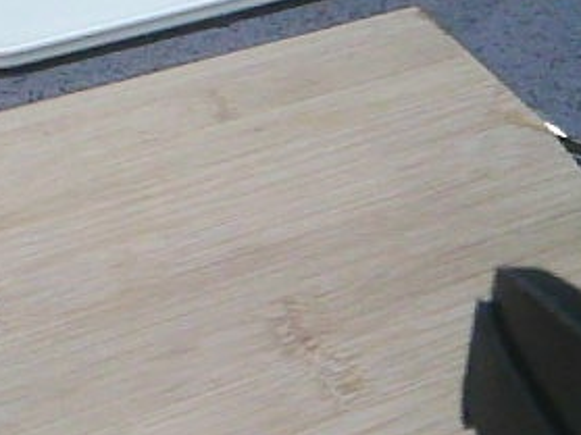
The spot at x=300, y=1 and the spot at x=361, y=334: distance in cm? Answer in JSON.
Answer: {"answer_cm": 18.1}
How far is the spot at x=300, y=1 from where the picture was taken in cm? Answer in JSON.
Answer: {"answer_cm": 42.2}
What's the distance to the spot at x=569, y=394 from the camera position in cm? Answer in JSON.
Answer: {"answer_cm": 10.0}
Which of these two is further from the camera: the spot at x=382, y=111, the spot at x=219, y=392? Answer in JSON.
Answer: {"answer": "spot at x=382, y=111"}
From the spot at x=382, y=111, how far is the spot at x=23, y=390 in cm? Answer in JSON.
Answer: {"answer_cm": 15.6}
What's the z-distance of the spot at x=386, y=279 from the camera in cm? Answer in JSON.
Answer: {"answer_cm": 30.3}
